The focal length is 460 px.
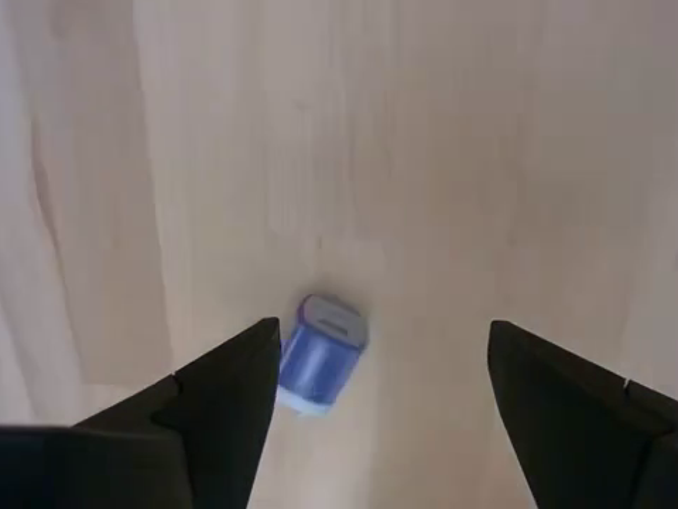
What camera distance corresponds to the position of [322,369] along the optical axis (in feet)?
0.563

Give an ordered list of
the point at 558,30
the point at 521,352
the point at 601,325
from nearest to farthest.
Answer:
the point at 521,352
the point at 558,30
the point at 601,325

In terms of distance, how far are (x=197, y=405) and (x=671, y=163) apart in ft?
0.563

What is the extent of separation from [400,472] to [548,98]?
0.170m

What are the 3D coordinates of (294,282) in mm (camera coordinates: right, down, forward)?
(-18, 11, 188)

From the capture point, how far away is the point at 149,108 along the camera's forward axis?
0.173 meters

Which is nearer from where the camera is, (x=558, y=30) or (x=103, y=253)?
(x=558, y=30)

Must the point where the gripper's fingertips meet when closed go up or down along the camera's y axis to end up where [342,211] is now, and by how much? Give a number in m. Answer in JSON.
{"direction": "up", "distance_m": 0.037}

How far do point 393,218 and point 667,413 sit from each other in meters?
0.120

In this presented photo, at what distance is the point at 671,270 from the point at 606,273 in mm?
23

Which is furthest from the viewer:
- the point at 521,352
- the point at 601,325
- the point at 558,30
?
the point at 601,325

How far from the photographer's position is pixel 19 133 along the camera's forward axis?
18.2cm

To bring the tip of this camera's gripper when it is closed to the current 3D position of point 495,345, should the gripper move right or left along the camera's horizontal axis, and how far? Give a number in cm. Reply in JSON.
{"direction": "right", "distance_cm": 2.4}

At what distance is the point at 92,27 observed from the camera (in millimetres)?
166

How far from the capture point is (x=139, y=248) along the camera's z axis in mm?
192

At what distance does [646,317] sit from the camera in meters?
0.174

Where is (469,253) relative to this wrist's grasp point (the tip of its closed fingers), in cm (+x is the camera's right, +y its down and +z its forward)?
(4.0, -2.0, 6.6)

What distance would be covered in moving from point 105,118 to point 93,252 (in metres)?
0.057

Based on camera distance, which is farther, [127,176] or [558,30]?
[127,176]

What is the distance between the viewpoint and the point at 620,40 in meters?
0.147

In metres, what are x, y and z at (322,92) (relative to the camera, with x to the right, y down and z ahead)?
(-0.006, -0.058, 0.163)

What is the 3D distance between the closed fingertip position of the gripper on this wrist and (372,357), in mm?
88

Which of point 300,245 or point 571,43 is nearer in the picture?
point 571,43

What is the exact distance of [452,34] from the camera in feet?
0.500

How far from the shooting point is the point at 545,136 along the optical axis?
15.9 centimetres

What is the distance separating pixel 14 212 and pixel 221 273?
93 millimetres

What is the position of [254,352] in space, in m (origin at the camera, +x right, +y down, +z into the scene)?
(-0.016, 0.018, 0.084)
